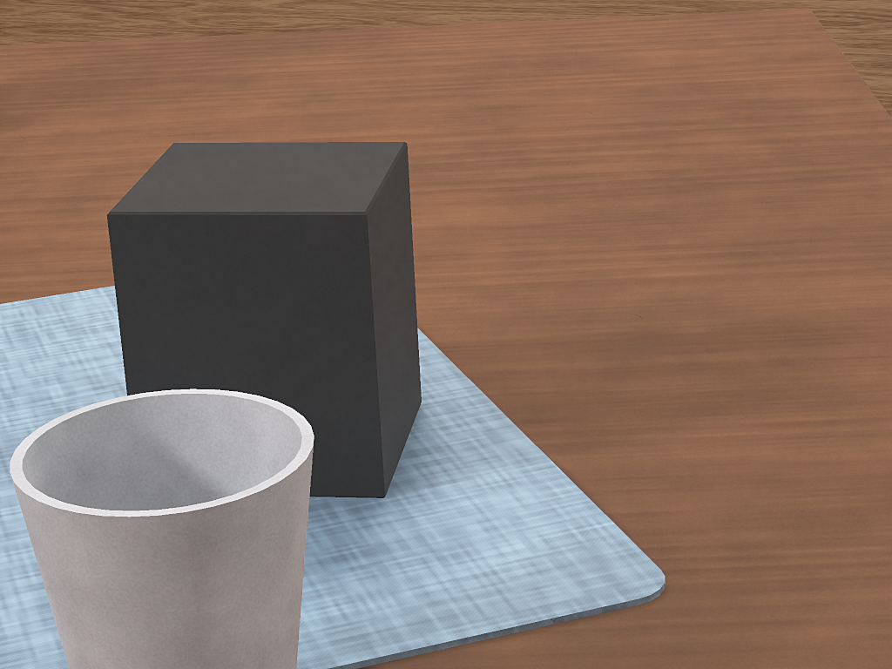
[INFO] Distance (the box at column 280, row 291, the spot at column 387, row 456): 7 cm
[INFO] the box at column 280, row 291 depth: 64 cm
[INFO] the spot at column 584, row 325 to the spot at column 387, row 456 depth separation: 14 cm
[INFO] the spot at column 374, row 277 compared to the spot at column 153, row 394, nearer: The spot at column 153, row 394
